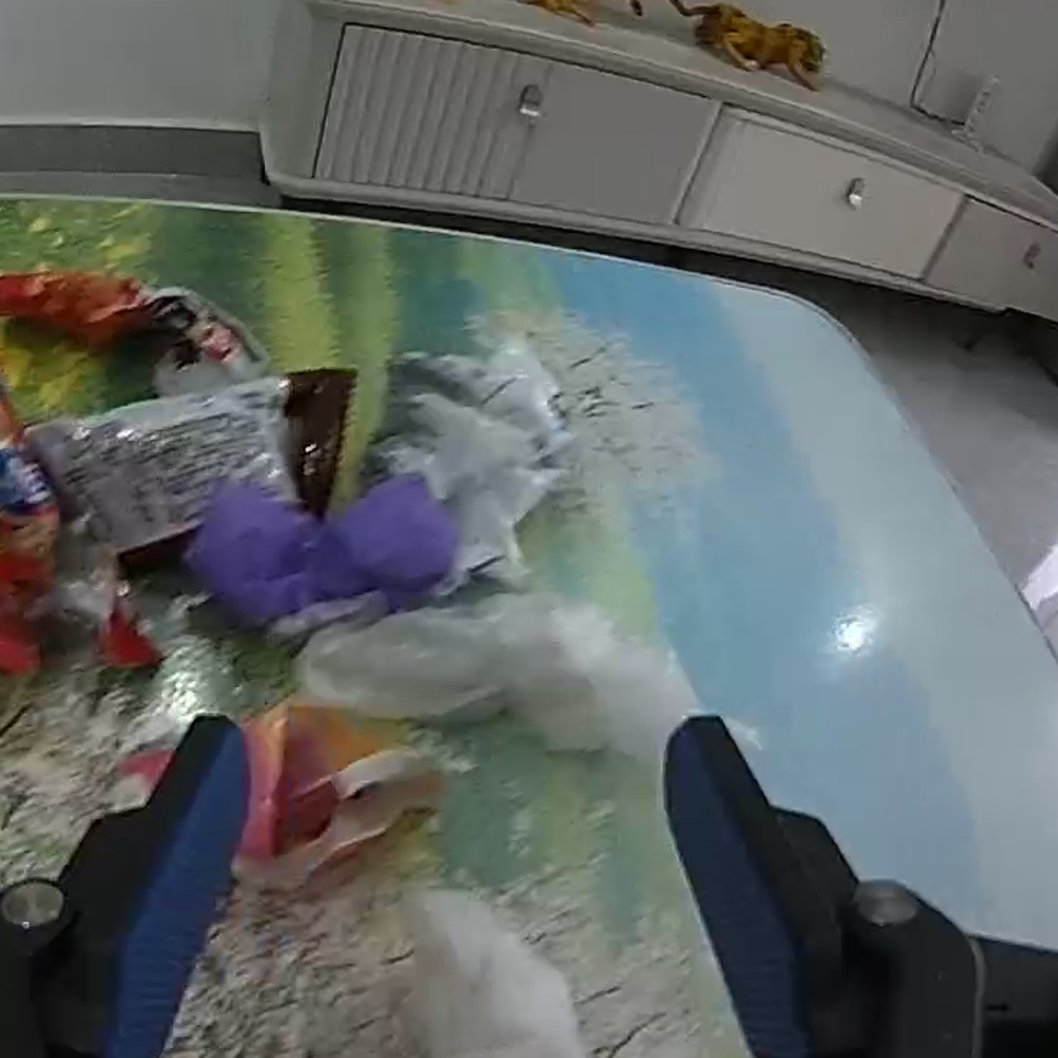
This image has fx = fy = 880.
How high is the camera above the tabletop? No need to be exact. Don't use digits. Nineteen centimetres
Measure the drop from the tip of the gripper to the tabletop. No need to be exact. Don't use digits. Seven centimetres
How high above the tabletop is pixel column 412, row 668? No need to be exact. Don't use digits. Two centimetres
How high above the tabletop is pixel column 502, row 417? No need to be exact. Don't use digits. Four centimetres
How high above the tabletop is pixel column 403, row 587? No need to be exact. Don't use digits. Three centimetres
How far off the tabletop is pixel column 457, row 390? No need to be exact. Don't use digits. Four centimetres
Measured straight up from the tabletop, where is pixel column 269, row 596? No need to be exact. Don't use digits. Two centimetres
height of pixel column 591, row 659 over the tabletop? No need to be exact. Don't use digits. Three centimetres
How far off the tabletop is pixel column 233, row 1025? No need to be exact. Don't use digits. Zero centimetres
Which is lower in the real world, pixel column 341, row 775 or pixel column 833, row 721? Pixel column 833, row 721
